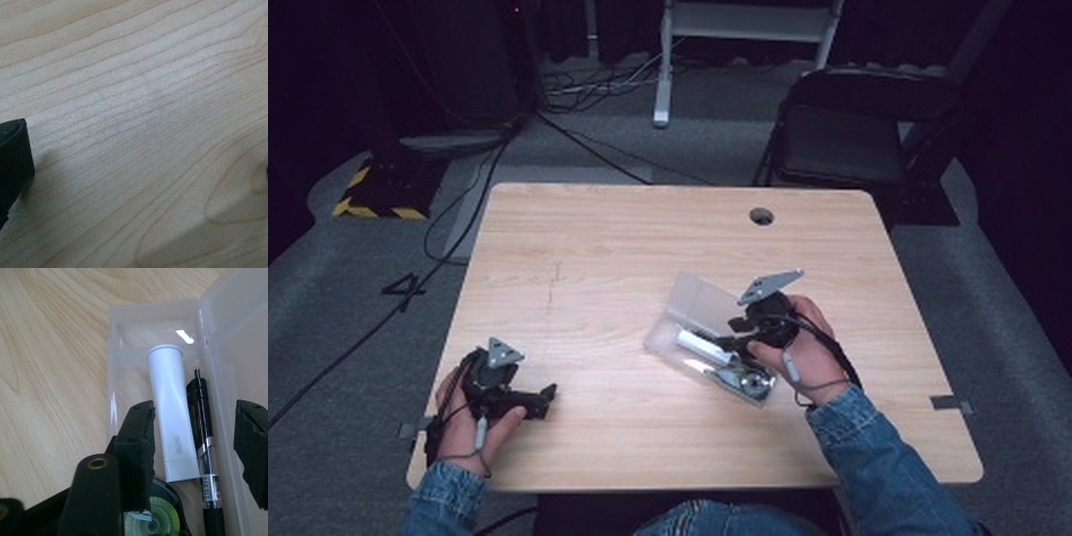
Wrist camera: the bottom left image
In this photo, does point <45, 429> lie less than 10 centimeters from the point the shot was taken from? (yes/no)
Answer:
No.
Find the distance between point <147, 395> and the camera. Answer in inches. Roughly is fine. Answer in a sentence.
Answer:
From the lens, point <147, 395> is about 7 inches away.
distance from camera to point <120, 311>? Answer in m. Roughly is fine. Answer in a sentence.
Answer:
Seen from the camera, point <120, 311> lies at a depth of 0.22 meters.
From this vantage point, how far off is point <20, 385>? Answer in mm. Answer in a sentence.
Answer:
Point <20, 385> appears at a camera distance of 206 millimeters.
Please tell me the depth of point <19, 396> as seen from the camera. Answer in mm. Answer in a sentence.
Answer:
Looking through the camera, point <19, 396> is about 202 millimeters away.
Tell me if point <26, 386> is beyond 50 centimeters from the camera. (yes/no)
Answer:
No.
